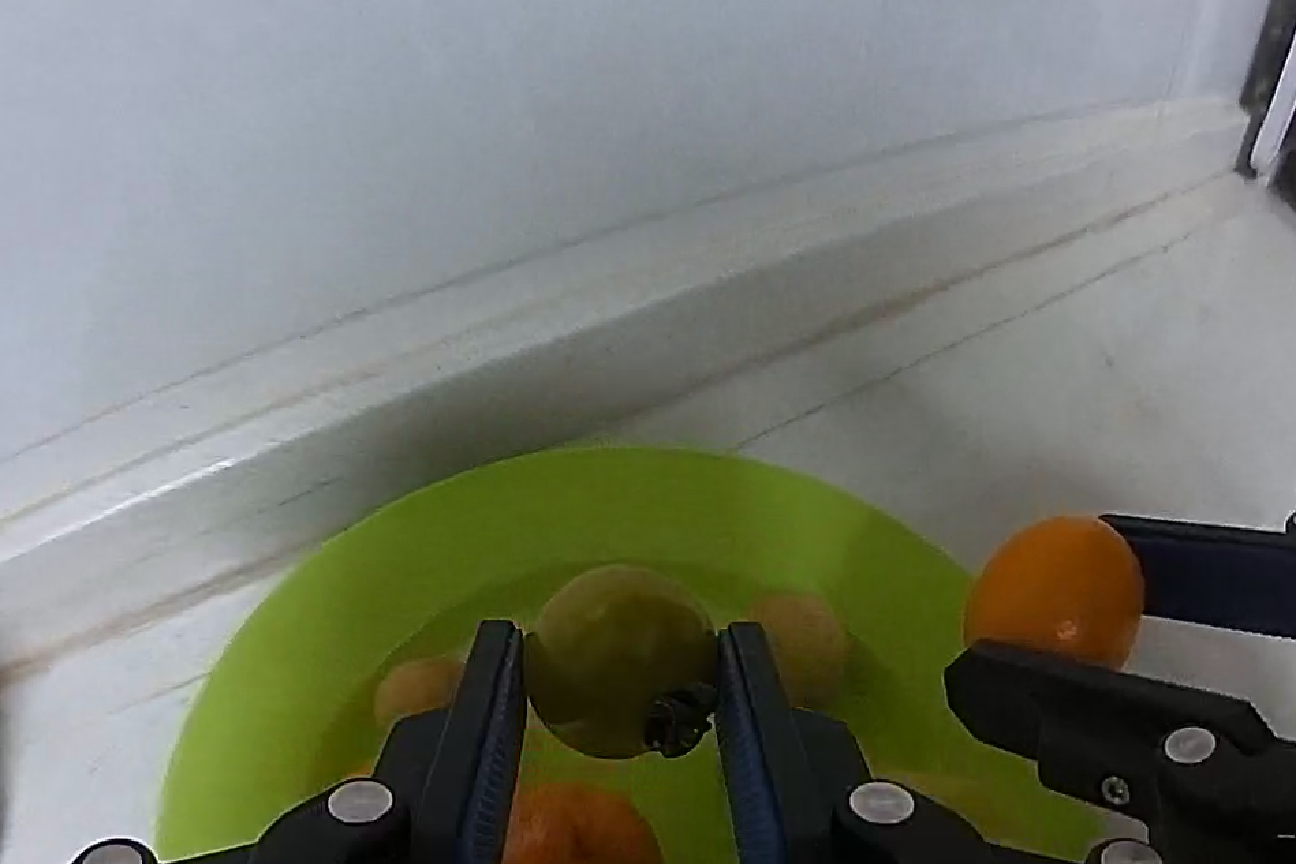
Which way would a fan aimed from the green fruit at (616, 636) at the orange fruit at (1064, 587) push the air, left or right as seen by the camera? Right.
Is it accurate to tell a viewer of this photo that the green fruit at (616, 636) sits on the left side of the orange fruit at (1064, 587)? Yes.
